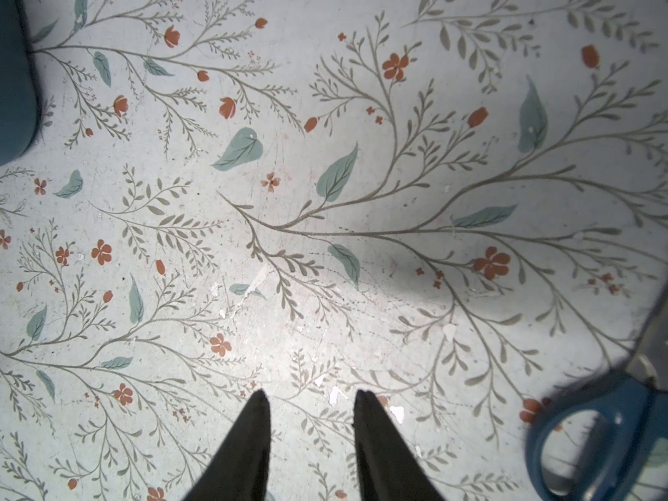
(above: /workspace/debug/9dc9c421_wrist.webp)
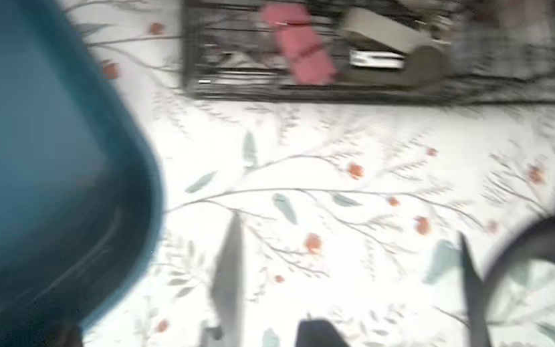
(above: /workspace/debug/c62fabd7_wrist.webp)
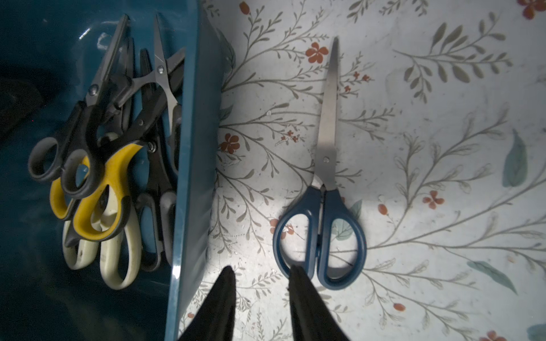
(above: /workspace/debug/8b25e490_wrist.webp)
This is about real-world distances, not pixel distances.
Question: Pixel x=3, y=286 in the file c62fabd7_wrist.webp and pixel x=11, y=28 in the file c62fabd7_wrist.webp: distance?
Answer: The segment joining pixel x=3, y=286 in the file c62fabd7_wrist.webp and pixel x=11, y=28 in the file c62fabd7_wrist.webp has a length of 5.6 inches.

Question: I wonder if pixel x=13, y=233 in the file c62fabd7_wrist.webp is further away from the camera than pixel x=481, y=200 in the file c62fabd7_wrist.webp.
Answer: Nope.

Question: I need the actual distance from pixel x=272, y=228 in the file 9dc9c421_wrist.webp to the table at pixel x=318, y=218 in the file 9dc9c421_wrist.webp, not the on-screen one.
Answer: Pixel x=272, y=228 in the file 9dc9c421_wrist.webp and the table at pixel x=318, y=218 in the file 9dc9c421_wrist.webp sit about 1.1 inches from each other.

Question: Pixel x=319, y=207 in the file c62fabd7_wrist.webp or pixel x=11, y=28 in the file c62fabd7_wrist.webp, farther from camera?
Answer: Of pixel x=319, y=207 in the file c62fabd7_wrist.webp and pixel x=11, y=28 in the file c62fabd7_wrist.webp, the more remote from the camera is pixel x=319, y=207 in the file c62fabd7_wrist.webp.

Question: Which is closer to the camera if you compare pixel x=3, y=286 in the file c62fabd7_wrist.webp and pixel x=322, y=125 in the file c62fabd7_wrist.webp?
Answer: Comparing how far pixel x=3, y=286 in the file c62fabd7_wrist.webp and pixel x=322, y=125 in the file c62fabd7_wrist.webp are from the camera, the nearer is pixel x=3, y=286 in the file c62fabd7_wrist.webp.

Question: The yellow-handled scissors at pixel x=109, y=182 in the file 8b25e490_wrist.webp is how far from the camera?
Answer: The camera is separated from the yellow-handled scissors at pixel x=109, y=182 in the file 8b25e490_wrist.webp by 6.0 inches.

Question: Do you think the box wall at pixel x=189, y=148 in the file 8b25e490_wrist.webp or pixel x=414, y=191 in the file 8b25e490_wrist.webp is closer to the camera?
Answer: Of the box wall at pixel x=189, y=148 in the file 8b25e490_wrist.webp and pixel x=414, y=191 in the file 8b25e490_wrist.webp, nearest the camera position is the box wall at pixel x=189, y=148 in the file 8b25e490_wrist.webp.

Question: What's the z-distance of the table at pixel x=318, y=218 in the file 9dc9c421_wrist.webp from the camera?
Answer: The table at pixel x=318, y=218 in the file 9dc9c421_wrist.webp lies at roughly 6.3 inches from the camera.

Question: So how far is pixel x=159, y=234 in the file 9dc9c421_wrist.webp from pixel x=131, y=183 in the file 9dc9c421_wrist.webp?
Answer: As the crow flies, pixel x=159, y=234 in the file 9dc9c421_wrist.webp to pixel x=131, y=183 in the file 9dc9c421_wrist.webp is 1.5 inches.

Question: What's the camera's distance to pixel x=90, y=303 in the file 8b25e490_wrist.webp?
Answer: By my estimate, pixel x=90, y=303 in the file 8b25e490_wrist.webp is 6.7 inches from the camera.

